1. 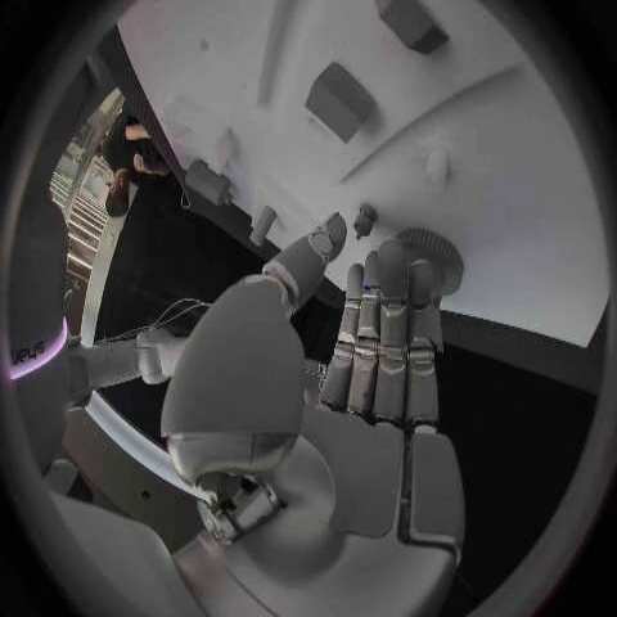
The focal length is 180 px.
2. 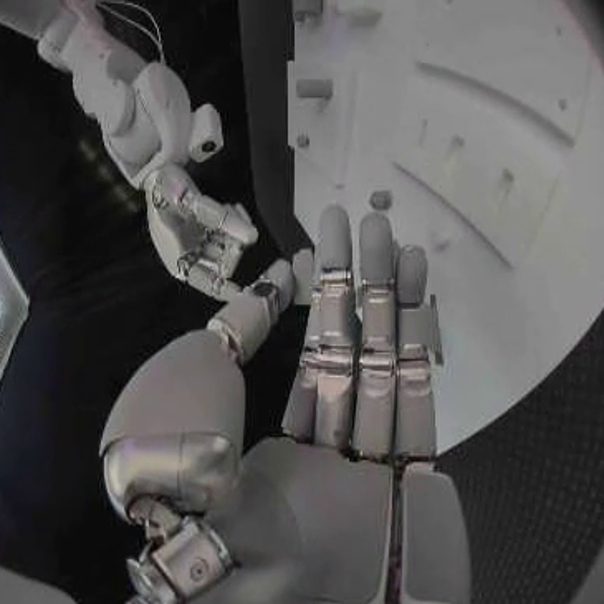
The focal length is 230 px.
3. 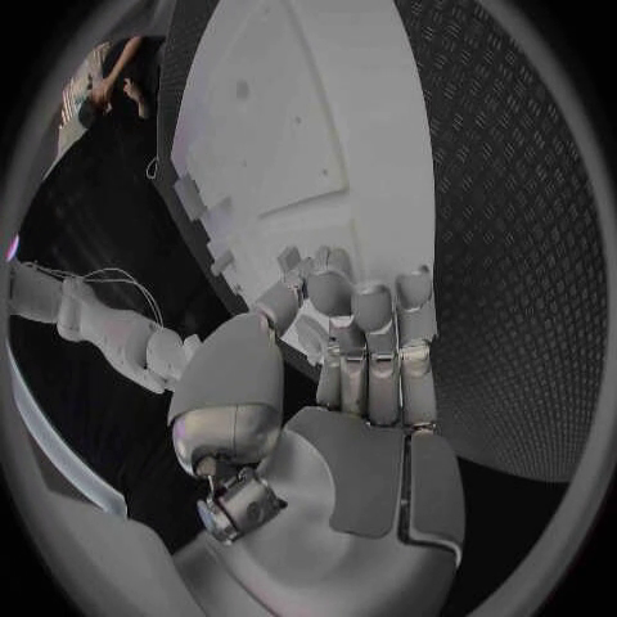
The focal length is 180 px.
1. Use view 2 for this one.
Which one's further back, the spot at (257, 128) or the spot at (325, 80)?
spot at (257, 128)
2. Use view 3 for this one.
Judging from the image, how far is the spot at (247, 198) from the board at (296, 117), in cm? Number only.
10.1
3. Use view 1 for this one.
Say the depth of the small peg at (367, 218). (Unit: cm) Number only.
11.8
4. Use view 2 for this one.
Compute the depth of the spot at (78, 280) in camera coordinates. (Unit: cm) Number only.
114.2
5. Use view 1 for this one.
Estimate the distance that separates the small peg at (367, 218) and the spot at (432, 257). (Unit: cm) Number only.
5.2
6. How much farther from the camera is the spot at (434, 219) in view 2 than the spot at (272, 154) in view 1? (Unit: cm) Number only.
3.3
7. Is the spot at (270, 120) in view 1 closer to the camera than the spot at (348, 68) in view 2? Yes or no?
Yes.
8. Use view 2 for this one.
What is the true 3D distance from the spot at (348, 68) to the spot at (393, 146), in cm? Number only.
7.8
